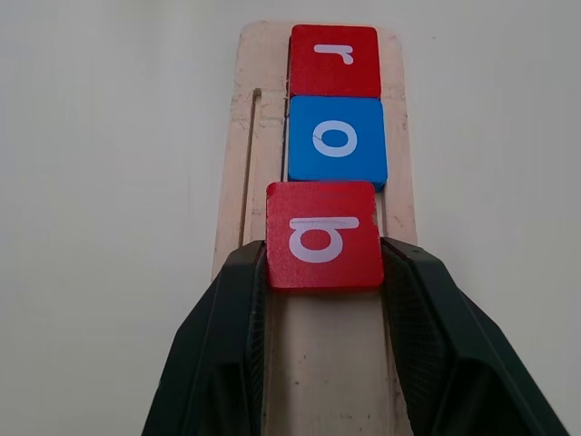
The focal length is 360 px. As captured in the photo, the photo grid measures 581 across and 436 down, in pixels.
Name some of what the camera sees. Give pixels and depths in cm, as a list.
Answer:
- wooden tray (237, 172): 11.7 cm

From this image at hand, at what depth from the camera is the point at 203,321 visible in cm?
6.7

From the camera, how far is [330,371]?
92mm

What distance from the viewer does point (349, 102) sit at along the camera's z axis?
4.53 inches

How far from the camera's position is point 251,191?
0.114 m

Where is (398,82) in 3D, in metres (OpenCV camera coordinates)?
(0.042, -0.050, 0.133)

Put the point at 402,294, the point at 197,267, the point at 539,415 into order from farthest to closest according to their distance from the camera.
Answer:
the point at 197,267 > the point at 402,294 > the point at 539,415

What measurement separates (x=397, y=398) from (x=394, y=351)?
1.5cm

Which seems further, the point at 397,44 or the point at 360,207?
the point at 397,44

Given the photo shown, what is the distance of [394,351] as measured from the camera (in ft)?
0.277

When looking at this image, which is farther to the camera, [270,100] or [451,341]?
[270,100]

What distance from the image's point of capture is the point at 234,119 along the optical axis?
0.406ft

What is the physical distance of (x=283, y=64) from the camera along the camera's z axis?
12.9cm

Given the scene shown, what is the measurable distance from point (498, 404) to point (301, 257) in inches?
1.93

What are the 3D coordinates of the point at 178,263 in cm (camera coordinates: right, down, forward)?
(-3.5, 1.5, 11.6)

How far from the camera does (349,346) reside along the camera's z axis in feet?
0.311

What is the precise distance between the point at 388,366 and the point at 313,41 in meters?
0.105

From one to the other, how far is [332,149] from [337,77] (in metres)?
0.027
